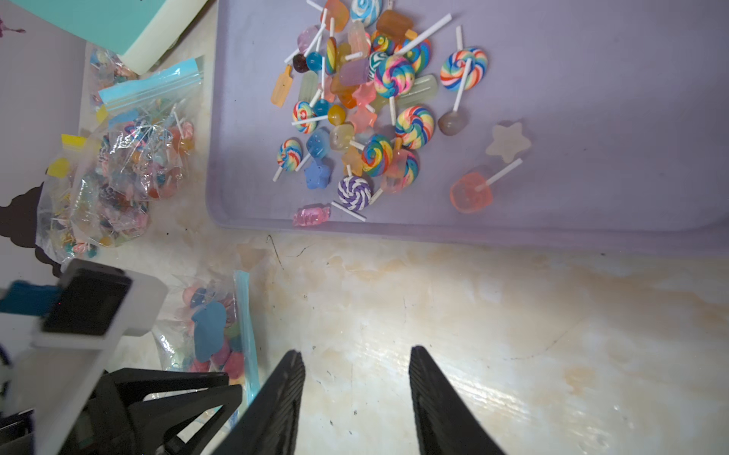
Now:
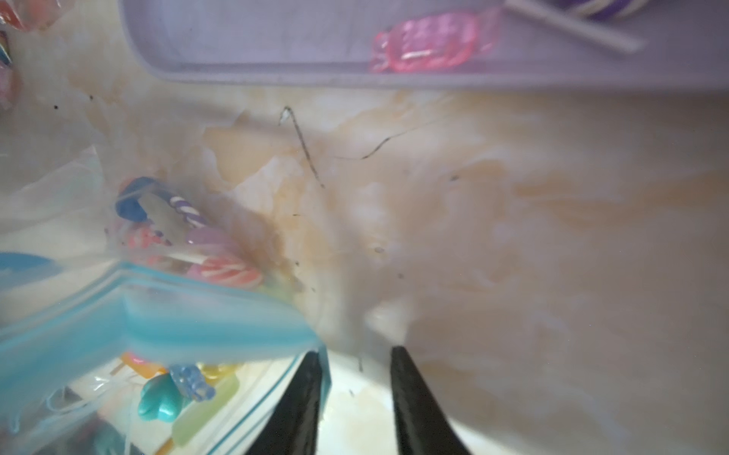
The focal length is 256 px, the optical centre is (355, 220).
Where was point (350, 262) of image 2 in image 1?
[294, 303]
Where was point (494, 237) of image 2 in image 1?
[342, 287]
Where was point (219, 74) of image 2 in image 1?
[243, 222]
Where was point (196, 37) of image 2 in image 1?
[234, 206]
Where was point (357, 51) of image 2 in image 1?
[291, 216]
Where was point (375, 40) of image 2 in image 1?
[297, 212]
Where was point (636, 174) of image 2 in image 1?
[378, 260]
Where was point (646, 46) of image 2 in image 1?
[369, 219]
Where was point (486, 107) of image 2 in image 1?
[334, 236]
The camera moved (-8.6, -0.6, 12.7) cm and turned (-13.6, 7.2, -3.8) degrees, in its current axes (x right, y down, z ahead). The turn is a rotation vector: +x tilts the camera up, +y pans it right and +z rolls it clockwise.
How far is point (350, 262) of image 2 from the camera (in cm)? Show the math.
Same point in image 1: (294, 303)
Lens distortion: small
With the camera's turn undone = (294, 303) rotated by (13.6, -7.2, 3.8) degrees = (259, 236)
Parallax in x = 259 - 350 = -91 px
Pixels from centre = 259 - 355 = -96 px
Depth = (focal length * move right - pixels from centre * move ahead) / parallax = (256 * (-8.6) - (-96) * 12.7) / (-91) = (-2201.6 - (-1219.2)) / (-91) = -982.4 / (-91) = 10.8 cm
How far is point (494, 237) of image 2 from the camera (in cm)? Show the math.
Same point in image 1: (342, 287)
Lens distortion: small
With the camera's turn undone = (342, 287) rotated by (13.6, -7.2, 3.8) degrees = (308, 223)
Parallax in x = 308 - 494 = -186 px
Pixels from centre = 308 - 355 = -47 px
Depth = (focal length * move right - pixels from centre * move ahead) / parallax = (256 * (-8.6) - (-47) * 12.7) / (-186) = (-2201.6 - (-596.9)) / (-186) = -1604.7 / (-186) = 8.6 cm
